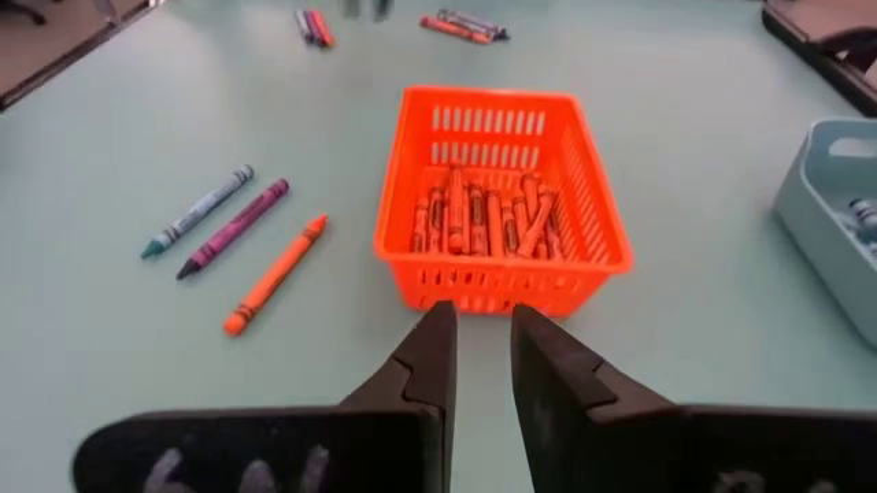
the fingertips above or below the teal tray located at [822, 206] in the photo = Below
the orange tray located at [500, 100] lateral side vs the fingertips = Right
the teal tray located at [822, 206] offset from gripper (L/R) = 20.7cm right
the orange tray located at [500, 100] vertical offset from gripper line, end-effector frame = 4.5cm up
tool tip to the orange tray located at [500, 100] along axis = 20.7cm
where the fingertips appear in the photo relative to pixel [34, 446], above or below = Above
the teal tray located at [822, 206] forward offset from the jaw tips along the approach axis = 15.1cm
